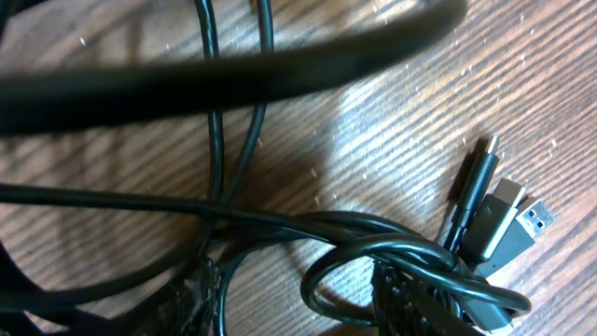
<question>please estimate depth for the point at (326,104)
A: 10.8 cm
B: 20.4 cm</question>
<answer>A</answer>
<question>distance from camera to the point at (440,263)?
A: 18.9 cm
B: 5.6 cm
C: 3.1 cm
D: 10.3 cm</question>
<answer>D</answer>
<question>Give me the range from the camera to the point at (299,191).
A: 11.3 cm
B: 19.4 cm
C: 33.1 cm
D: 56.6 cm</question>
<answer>A</answer>
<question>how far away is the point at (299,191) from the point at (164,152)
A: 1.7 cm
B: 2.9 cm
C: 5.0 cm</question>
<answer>C</answer>
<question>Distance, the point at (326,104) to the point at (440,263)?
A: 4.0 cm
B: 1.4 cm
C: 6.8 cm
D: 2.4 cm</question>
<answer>C</answer>
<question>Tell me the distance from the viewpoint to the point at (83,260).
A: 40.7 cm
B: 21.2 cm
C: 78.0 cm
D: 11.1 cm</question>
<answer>D</answer>
